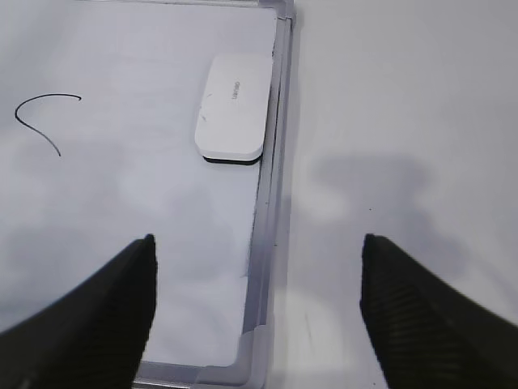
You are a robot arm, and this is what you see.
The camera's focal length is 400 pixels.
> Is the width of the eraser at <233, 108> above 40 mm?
yes
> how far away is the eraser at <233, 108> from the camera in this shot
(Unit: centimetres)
36.4 cm
